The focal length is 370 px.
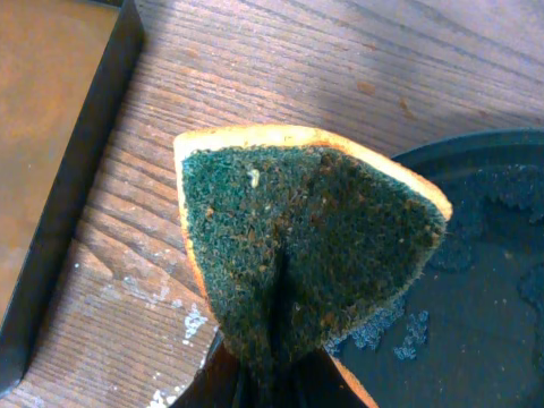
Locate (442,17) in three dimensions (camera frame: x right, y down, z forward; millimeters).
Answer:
(110, -120, 236)

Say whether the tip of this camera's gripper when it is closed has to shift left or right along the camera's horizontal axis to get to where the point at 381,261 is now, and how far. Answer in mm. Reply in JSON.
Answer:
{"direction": "right", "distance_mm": 21}

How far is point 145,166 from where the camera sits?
23.0cm

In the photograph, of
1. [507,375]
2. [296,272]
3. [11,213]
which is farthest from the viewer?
[11,213]

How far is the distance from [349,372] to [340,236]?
0.161 metres

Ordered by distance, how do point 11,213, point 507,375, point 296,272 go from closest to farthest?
1. point 296,272
2. point 507,375
3. point 11,213

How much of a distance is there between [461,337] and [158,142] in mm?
211

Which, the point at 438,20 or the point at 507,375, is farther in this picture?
the point at 438,20

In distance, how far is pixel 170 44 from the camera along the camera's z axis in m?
0.242

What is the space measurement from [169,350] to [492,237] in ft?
0.642

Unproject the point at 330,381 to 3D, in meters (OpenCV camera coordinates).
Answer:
(0.010, 0.030, 0.062)

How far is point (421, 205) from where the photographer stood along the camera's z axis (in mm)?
63

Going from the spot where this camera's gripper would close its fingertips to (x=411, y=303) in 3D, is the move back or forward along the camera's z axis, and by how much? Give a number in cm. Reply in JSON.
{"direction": "forward", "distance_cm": 11.0}

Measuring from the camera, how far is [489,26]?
0.234 m

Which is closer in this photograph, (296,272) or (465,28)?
(296,272)

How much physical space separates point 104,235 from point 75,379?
85 millimetres

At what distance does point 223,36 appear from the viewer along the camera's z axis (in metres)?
0.241

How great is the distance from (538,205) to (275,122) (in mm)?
159

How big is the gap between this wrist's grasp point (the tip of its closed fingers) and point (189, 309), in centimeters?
13.1

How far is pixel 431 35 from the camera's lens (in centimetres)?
23.4

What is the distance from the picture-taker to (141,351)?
21.2cm

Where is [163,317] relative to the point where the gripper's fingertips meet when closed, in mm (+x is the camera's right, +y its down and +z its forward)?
(-62, 33, 120)

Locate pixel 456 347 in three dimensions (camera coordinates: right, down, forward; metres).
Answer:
(0.101, 0.079, 0.200)

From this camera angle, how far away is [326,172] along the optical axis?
6.4cm

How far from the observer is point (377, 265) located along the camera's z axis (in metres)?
0.066

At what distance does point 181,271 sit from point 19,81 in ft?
0.546
